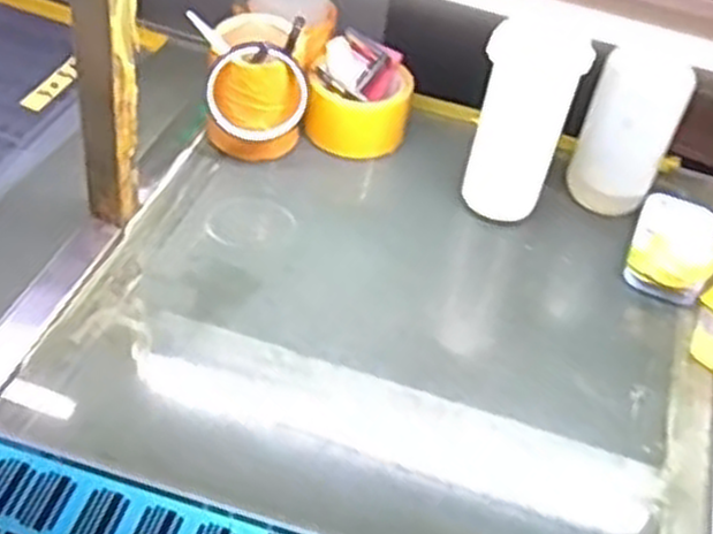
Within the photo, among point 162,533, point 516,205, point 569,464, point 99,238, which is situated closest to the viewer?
point 162,533

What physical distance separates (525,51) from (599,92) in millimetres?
96

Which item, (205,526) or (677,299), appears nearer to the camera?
(205,526)

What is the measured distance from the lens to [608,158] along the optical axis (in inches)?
30.49

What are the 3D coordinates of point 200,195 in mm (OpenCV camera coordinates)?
(-131, -61, 774)

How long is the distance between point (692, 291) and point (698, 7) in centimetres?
28.4

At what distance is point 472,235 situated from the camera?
0.795m

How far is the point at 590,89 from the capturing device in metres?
0.784

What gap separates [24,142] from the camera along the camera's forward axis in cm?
77.3

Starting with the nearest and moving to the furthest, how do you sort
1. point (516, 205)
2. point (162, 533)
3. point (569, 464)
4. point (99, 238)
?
point (162, 533), point (569, 464), point (99, 238), point (516, 205)

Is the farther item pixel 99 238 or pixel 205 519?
pixel 99 238

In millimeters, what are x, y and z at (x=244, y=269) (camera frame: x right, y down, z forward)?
(-89, 2, 732)

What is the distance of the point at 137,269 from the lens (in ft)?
2.309

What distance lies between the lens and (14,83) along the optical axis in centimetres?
82.3

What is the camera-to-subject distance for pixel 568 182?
818mm

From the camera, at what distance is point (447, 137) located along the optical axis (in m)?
0.824

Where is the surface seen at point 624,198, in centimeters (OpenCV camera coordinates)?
(23.2, -6.0, 79.8)

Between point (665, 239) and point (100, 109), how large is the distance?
17.93 inches

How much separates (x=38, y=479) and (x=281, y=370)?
18.0 cm

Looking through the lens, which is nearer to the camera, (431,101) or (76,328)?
(76,328)

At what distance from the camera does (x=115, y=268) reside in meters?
0.698

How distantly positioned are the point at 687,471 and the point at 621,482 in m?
0.051

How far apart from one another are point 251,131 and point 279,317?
0.174 meters
